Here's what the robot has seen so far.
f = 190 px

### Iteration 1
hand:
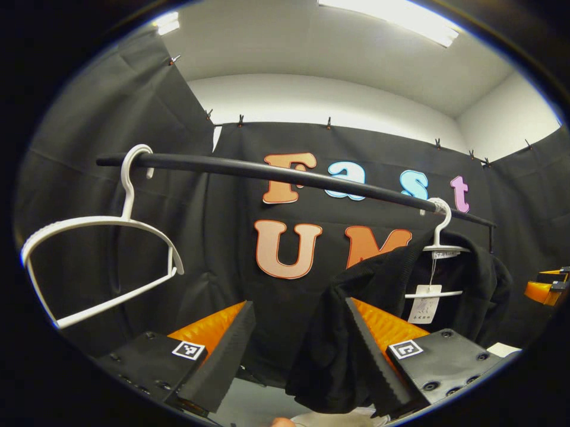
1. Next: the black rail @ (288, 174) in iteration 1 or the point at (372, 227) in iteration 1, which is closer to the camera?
The black rail @ (288, 174) in iteration 1.
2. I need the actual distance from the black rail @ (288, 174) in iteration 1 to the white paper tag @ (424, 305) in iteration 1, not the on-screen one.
32.8 centimetres.

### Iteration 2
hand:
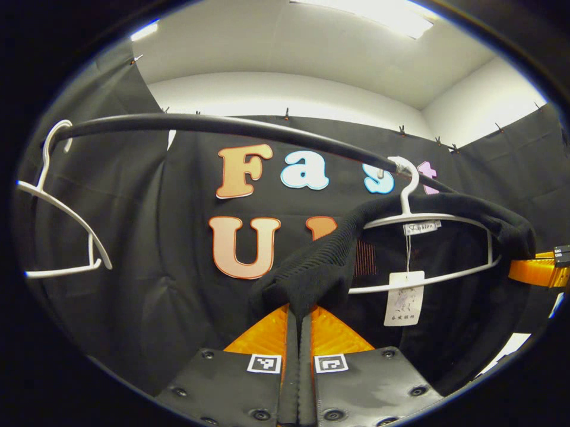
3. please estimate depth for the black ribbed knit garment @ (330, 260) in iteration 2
14.3 centimetres.
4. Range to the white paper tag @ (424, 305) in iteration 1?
22.4 centimetres.
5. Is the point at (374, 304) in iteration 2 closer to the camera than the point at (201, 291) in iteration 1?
Yes.
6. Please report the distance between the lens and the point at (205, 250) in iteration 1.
84.9 centimetres.
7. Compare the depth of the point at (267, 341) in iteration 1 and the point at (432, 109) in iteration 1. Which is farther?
The point at (432, 109) in iteration 1.
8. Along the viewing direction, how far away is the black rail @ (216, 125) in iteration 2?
12.8 centimetres.
